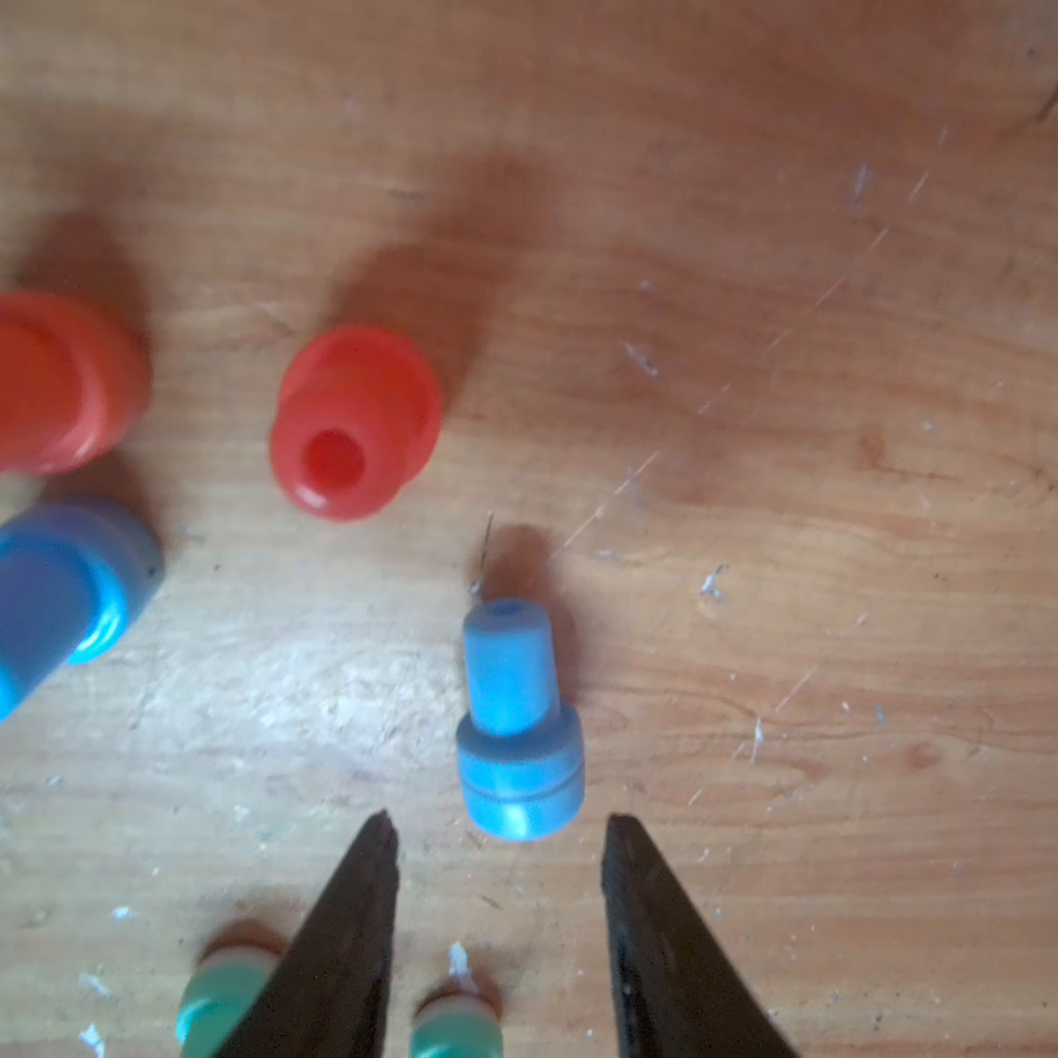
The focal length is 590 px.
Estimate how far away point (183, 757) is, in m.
0.13
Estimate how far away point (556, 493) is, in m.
0.12
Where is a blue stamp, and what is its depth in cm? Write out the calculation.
Position in the image: (515, 723)
Edge pixels: (515, 599), (523, 840)
Size in the image = √((523 - 515)² + (840 - 599)²) = 241 px
Physical size ≈ 4.5 cm
Depth = focal length · physical size / size in the image = 590 · 4.5 / 241 = 11.0 cm
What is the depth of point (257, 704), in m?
0.13
